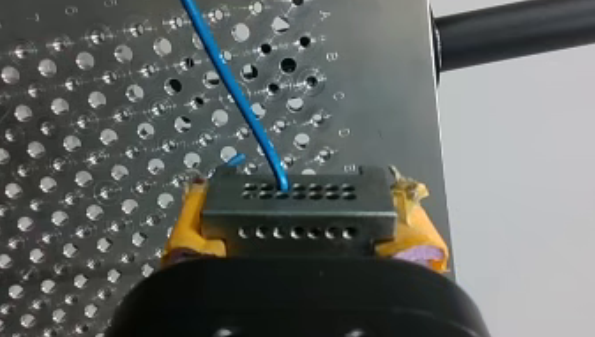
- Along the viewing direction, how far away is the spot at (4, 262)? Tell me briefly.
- Maybe 303 mm.
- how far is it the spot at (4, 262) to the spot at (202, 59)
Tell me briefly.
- Estimated: 162 mm.
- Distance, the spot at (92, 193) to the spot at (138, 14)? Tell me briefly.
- Best guess: 100 mm.
